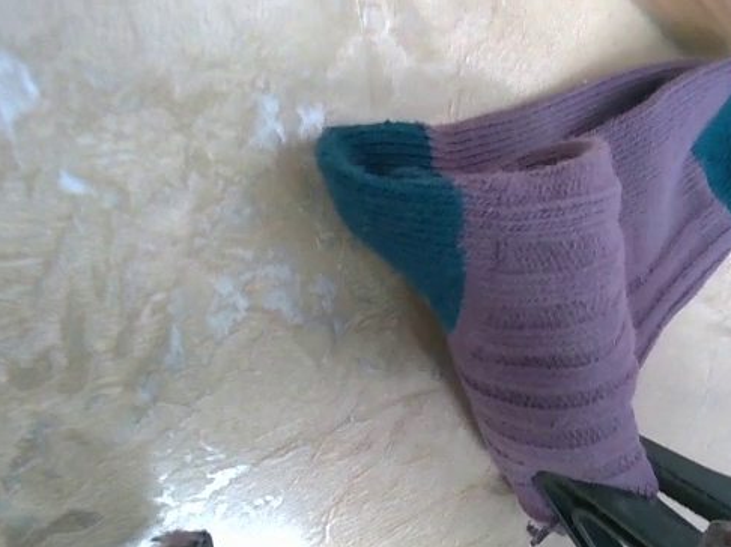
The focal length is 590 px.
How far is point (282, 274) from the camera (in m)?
0.12
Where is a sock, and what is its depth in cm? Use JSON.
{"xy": [555, 223], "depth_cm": 10.1}
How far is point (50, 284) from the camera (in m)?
0.09
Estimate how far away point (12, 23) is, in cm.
8.4
